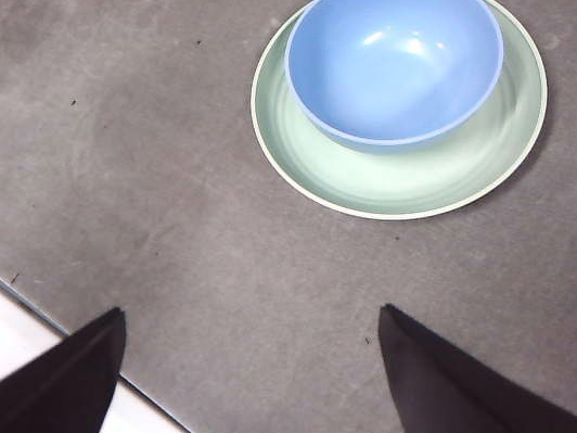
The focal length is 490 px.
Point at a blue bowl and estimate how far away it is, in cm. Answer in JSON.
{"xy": [393, 60], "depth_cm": 38.5}
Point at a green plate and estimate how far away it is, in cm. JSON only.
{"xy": [434, 179], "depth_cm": 34.2}
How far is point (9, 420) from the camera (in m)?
0.075
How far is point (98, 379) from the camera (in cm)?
10.4
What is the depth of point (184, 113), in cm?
40.3
